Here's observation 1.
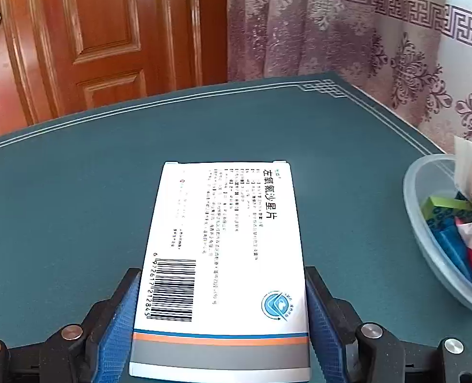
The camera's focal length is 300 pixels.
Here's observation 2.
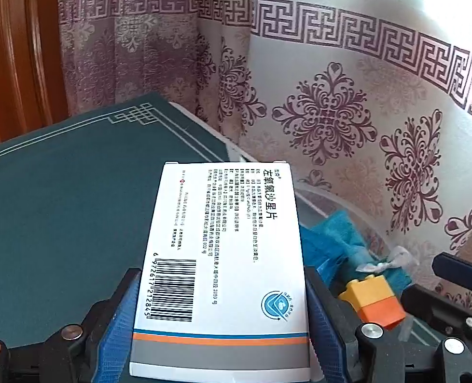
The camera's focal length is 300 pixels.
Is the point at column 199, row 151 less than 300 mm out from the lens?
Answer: No
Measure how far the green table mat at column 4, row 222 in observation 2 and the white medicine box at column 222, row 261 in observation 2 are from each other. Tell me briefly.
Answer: I get 294 mm.
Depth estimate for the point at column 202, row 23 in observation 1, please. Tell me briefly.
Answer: The point at column 202, row 23 in observation 1 sits about 732 mm away.
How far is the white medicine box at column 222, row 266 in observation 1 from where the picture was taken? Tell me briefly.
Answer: It's roughly 111 mm from the lens.
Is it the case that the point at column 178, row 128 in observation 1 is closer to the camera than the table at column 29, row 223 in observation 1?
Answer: No
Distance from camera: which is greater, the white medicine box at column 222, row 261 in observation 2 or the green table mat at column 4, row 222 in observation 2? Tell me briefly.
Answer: The green table mat lies farther out.
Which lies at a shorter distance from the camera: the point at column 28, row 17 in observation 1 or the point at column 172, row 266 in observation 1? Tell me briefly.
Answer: The point at column 172, row 266 in observation 1 is the nearer one.
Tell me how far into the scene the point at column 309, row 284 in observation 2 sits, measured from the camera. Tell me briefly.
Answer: Roughly 105 mm.
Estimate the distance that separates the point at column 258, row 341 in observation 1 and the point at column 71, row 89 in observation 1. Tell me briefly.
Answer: ~813 mm
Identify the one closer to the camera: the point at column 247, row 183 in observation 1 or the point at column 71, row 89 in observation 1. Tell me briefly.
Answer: Going with the point at column 247, row 183 in observation 1.
